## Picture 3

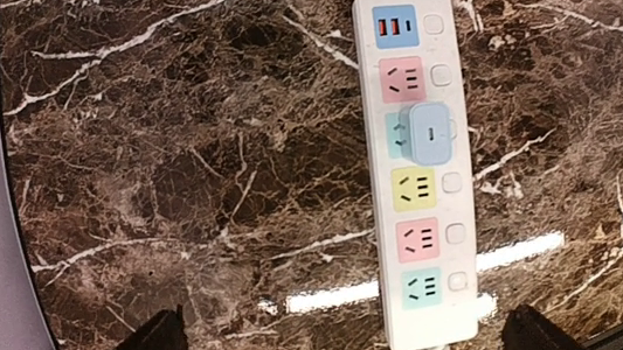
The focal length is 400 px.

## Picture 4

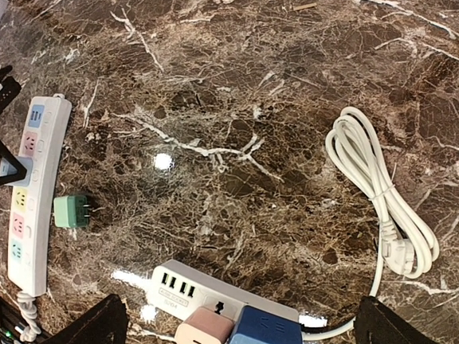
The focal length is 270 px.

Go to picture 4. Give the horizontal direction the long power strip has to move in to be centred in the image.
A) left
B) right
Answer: B
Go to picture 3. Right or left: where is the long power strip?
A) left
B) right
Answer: B
